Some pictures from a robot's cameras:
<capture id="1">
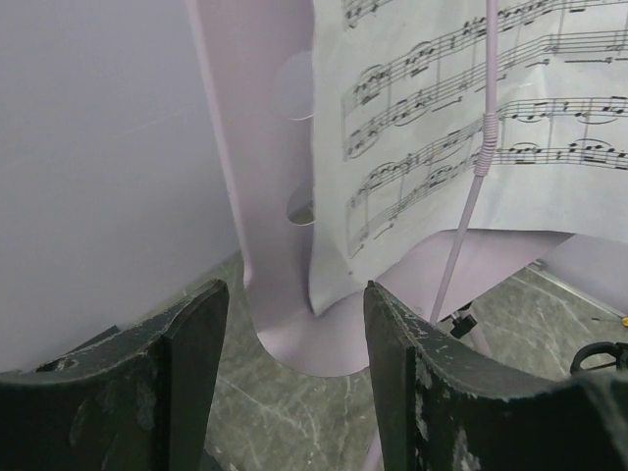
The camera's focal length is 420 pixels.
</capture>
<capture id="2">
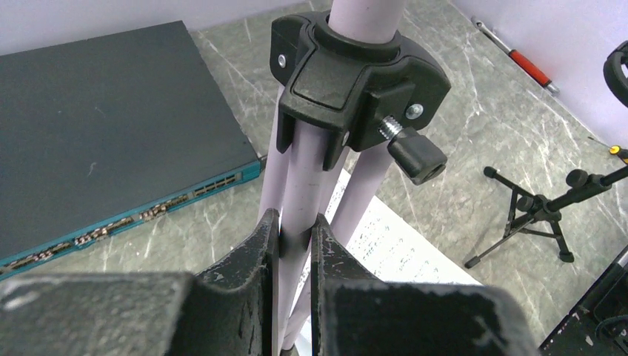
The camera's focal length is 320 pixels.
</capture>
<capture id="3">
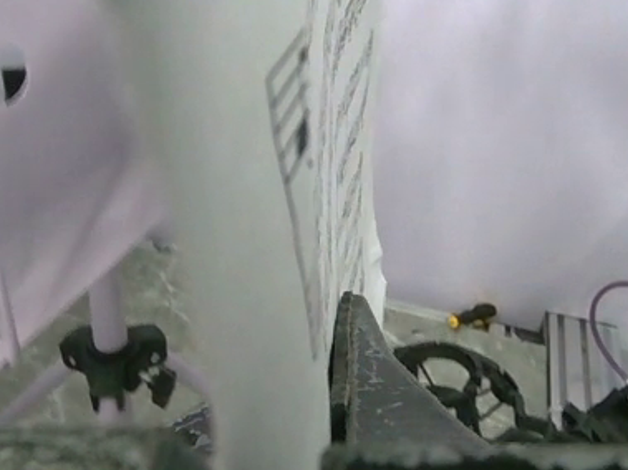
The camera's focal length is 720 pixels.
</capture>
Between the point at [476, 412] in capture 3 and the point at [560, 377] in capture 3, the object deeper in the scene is the point at [560, 377] in capture 3.
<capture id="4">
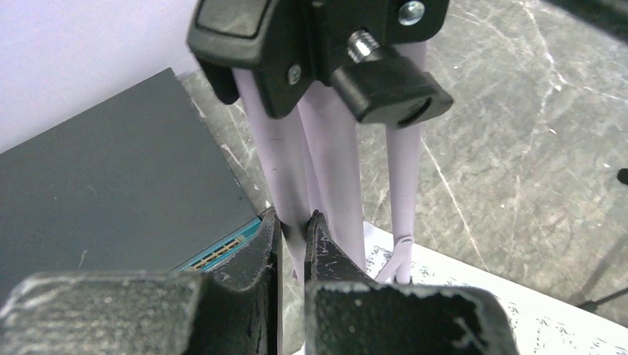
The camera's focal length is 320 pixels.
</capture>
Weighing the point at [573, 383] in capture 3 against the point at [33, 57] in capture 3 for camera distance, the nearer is the point at [33, 57] in capture 3.
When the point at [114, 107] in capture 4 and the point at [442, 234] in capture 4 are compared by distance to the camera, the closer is the point at [442, 234] in capture 4.
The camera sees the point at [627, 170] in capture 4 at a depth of 14.0 in.
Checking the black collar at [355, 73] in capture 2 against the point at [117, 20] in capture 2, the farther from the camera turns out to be the point at [117, 20] in capture 2.
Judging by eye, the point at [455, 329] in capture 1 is 14.7 in from the camera.
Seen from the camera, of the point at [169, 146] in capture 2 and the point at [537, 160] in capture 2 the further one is the point at [537, 160] in capture 2.
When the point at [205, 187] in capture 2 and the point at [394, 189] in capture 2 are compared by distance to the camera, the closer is the point at [205, 187] in capture 2.
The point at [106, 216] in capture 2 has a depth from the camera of 14.1 in.
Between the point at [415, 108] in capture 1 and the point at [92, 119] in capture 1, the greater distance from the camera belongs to the point at [92, 119] in capture 1.
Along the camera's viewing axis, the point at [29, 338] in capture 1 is 21.4 in out.
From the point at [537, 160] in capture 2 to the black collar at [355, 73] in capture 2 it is 24.0 in.
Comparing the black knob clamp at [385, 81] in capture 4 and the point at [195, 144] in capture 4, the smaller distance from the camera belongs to the black knob clamp at [385, 81] in capture 4.
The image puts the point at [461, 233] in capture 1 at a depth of 7.2 in.
